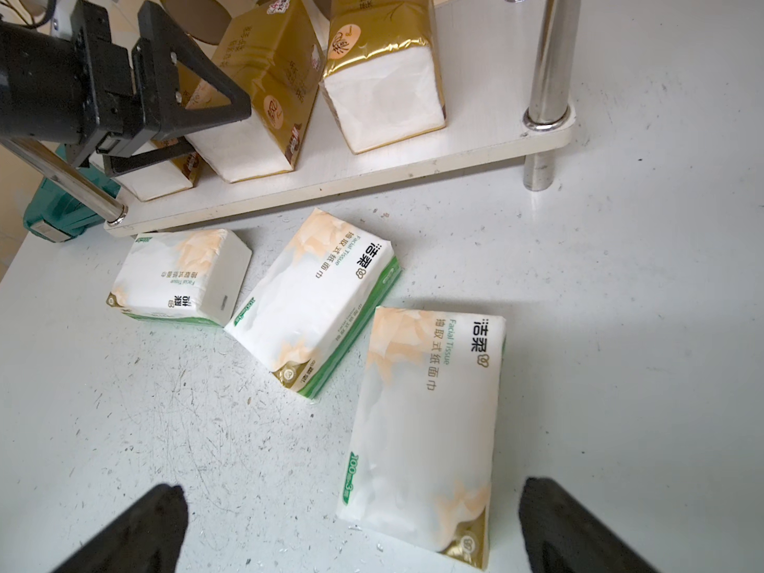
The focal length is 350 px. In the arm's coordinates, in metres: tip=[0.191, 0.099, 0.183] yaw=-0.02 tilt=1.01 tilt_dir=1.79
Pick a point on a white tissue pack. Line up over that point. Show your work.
White tissue pack: at (415, 493)
Where the gripper would land: (426, 509)
Offset right in the image ≈ -0.005 m
Offset up in the image ≈ 0.008 m
Image right, in the arm's axes = (cos(yaw), sin(yaw)) = (cos(-0.02), sin(-0.02)) = (1.000, -0.020)
Image up, in the arm's axes = (-sin(yaw), cos(yaw)) = (0.020, 1.000)
Move = offset right * image right + offset up * image up = -0.005 * (1.000, -0.020) + 0.008 * (0.020, 1.000) = (-0.005, 0.008) m
Target = tip + move = (0.191, 0.099) + (-0.005, 0.008) = (0.186, 0.107) m
Distance to move = sqrt((-0.005)^2 + 0.008^2) = 0.009 m
Already lined up (within 0.02 m)? 0.009 < 0.02, so yes
